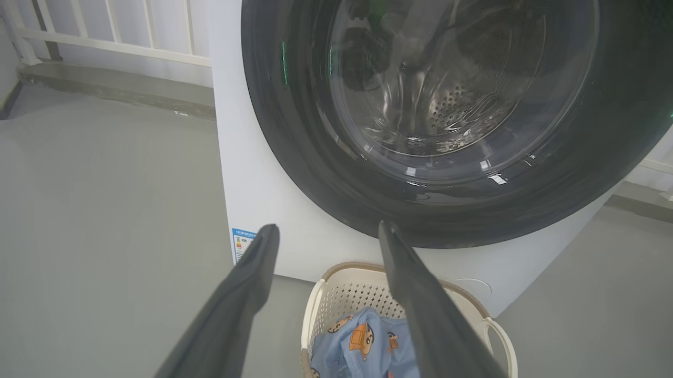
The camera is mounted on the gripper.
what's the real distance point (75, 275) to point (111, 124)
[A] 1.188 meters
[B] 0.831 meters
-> B
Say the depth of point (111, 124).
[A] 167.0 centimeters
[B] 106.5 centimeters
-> B
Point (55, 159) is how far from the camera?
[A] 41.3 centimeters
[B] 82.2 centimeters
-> B
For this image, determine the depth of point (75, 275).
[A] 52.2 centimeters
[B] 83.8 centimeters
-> A
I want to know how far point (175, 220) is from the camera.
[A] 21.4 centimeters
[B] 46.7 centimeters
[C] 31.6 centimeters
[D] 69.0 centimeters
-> D
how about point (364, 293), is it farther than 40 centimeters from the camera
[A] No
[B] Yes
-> B
